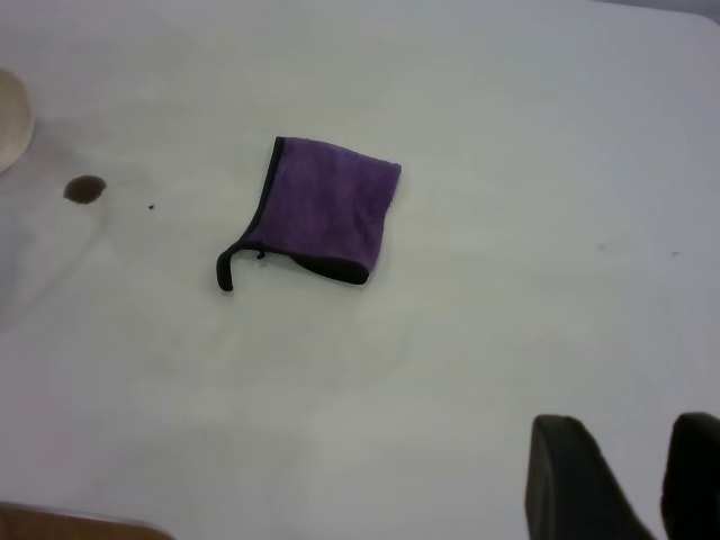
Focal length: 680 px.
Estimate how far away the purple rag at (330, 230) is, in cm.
56.9
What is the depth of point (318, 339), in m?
0.516
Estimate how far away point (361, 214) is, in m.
0.567
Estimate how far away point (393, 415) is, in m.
0.487
